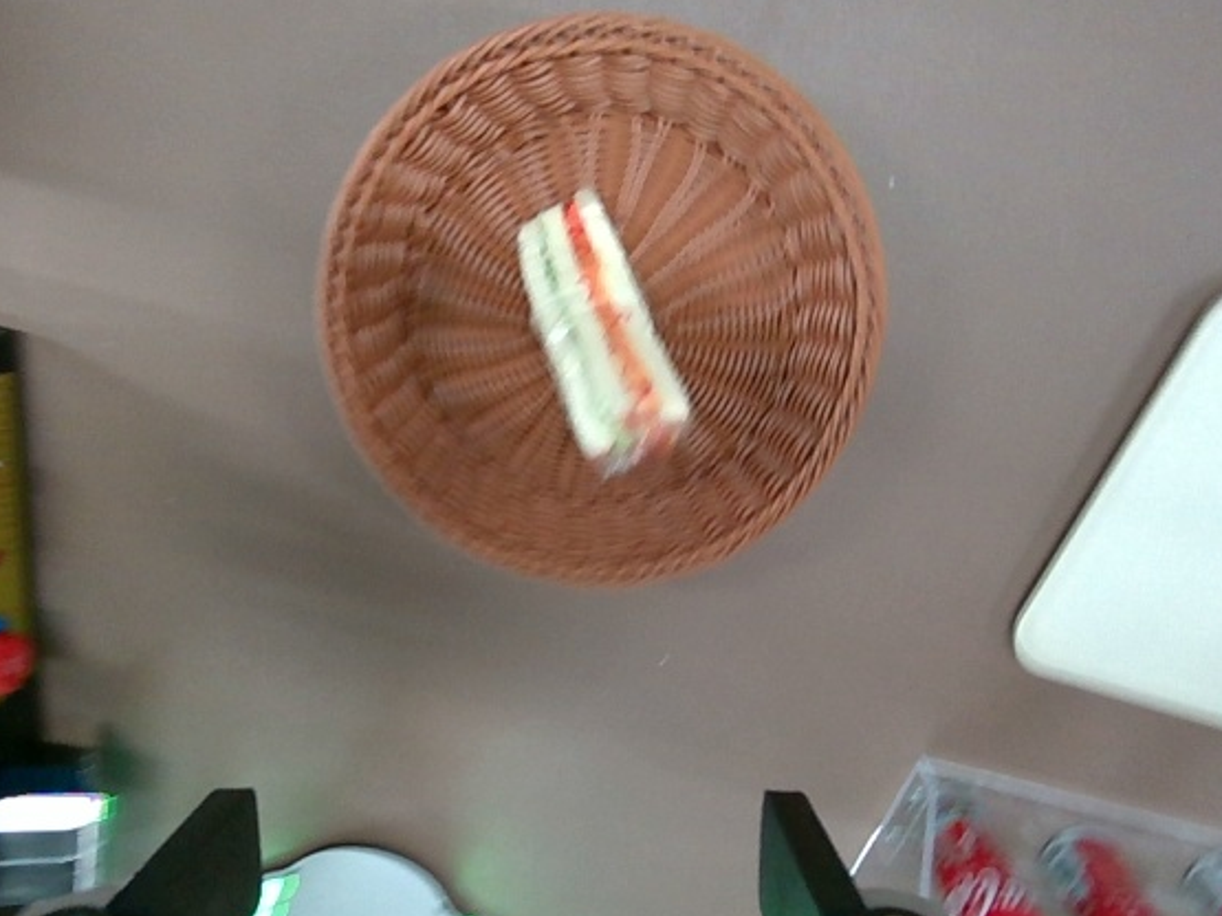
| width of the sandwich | 5.2 cm |
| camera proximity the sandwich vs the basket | the sandwich |
